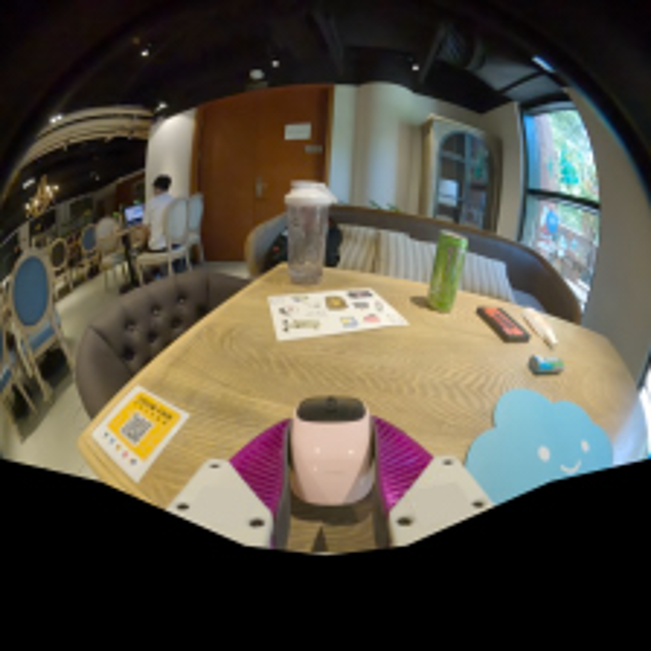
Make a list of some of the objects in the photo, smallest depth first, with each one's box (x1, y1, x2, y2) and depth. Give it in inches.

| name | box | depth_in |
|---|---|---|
| yellow QR code card | [93, 387, 189, 482] | 8.0 |
| black and red box | [477, 305, 529, 343] | 15.6 |
| green can | [427, 230, 468, 314] | 16.5 |
| clear plastic tumbler | [285, 180, 337, 285] | 17.7 |
| white sticker sheet | [267, 288, 410, 340] | 17.9 |
| brown tufted armchair | [76, 267, 250, 418] | 20.8 |
| striped cushion | [375, 230, 514, 302] | 47.7 |
| striped cushion | [337, 224, 378, 273] | 53.5 |
| blue upholstered chair | [137, 198, 192, 285] | 83.7 |
| blue upholstered chair | [186, 192, 203, 264] | 101.9 |

